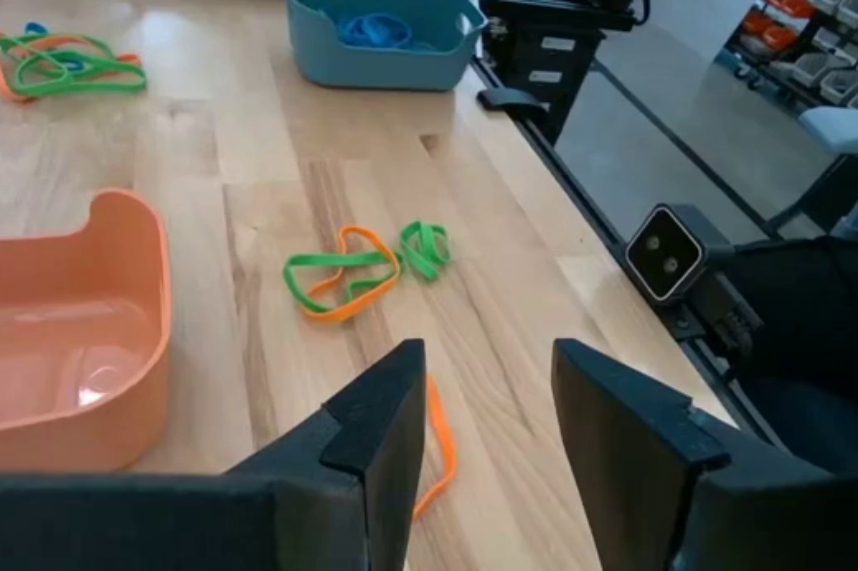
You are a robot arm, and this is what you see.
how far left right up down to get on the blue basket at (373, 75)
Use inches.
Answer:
I'd say 2.5 inches to the left and 2.5 inches up.
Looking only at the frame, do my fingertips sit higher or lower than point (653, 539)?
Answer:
The fingertips are higher in the frame.
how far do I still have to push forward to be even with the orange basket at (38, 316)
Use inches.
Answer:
4.3 inches forward.
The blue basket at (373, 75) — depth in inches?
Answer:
It's 16.4 inches away.
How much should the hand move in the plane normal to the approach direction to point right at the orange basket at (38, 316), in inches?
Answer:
The in-plane displacement from the gripper axis to the orange basket at (38, 316) amounts to 7.2 inches to the left and 1.4 inches down.
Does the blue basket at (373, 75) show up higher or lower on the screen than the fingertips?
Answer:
The blue basket at (373, 75) is higher in the image.
